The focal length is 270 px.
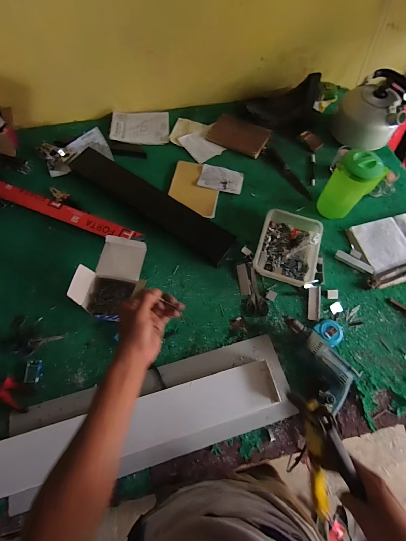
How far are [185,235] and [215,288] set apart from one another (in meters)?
0.190

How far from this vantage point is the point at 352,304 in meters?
0.775

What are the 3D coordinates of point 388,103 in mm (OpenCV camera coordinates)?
(614, -551, 893)

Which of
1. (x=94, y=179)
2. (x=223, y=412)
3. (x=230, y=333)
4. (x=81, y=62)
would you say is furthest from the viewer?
(x=81, y=62)

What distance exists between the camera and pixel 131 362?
0.390m

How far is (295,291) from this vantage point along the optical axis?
0.774 metres

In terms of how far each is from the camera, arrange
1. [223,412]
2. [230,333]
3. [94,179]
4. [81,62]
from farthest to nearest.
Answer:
[81,62] → [94,179] → [230,333] → [223,412]

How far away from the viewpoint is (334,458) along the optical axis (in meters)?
0.387

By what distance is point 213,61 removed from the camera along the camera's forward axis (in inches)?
40.60

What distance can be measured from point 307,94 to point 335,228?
0.501 meters

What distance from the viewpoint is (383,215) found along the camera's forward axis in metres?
0.899

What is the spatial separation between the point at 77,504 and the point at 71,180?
89.3 cm

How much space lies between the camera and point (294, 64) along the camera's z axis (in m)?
1.033

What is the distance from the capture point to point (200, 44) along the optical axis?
100.4cm

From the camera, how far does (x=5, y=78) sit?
3.091 feet

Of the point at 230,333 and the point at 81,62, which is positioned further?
the point at 81,62

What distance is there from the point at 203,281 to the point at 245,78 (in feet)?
2.763

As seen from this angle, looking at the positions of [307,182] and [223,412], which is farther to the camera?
[307,182]

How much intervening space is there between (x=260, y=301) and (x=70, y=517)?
58.3 centimetres

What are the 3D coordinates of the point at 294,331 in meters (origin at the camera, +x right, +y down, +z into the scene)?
(0.239, 0.159, 0.702)

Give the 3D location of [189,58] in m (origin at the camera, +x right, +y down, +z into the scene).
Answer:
(-0.050, -0.811, 1.032)

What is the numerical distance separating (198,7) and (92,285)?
1.023 metres

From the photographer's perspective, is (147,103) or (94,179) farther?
(147,103)
